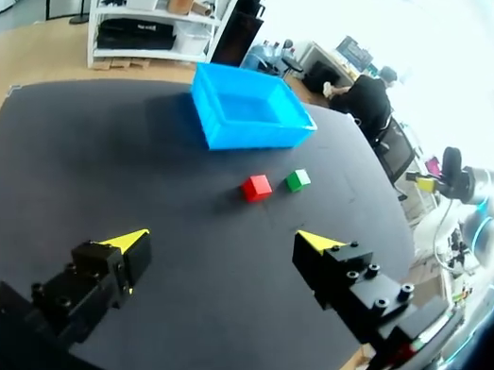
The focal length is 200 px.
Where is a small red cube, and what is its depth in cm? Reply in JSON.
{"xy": [257, 189], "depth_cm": 28.5}
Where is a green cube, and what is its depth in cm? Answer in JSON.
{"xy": [298, 179], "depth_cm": 33.2}
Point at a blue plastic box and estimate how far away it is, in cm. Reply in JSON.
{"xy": [248, 109], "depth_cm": 43.1}
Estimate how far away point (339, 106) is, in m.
1.62
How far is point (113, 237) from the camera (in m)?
0.20
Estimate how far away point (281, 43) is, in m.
2.09
